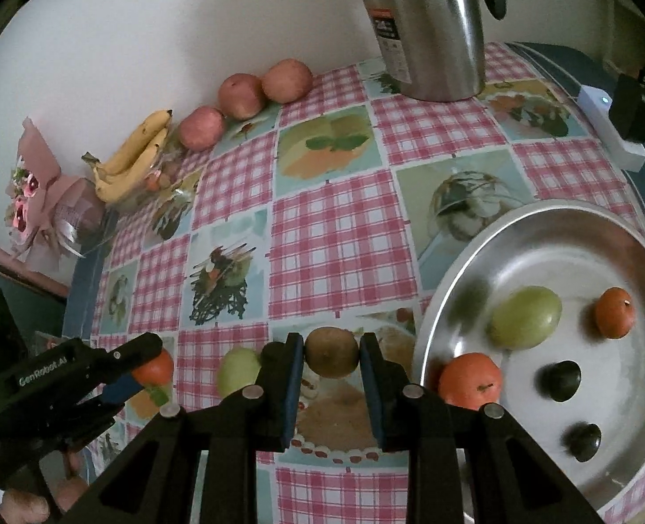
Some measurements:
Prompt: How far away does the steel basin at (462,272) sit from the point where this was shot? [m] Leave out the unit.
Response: 0.150

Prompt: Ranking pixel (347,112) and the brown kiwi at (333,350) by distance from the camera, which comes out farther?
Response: pixel (347,112)

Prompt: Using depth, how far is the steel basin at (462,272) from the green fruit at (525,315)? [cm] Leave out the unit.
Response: 4.8

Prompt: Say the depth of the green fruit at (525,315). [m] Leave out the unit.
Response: 0.123

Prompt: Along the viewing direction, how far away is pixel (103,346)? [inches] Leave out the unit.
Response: 12.9

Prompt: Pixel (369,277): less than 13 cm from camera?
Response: Nope

